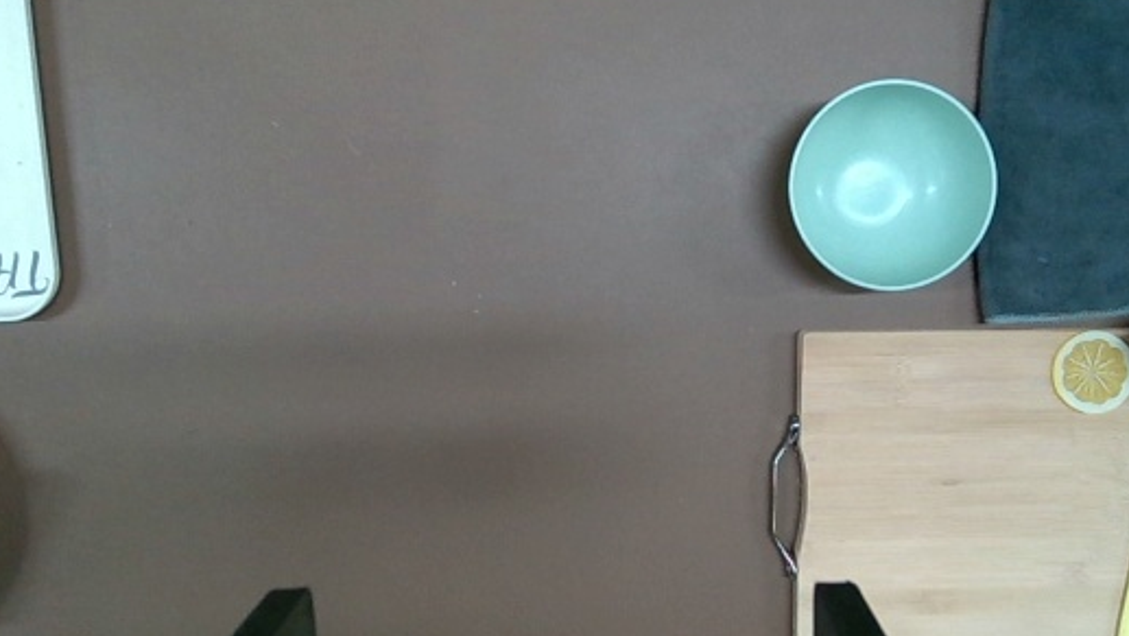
width of the mint-green bowl in scene (millimeters) ... 131
the wooden cutting board z-depth (millimeters) ... 593
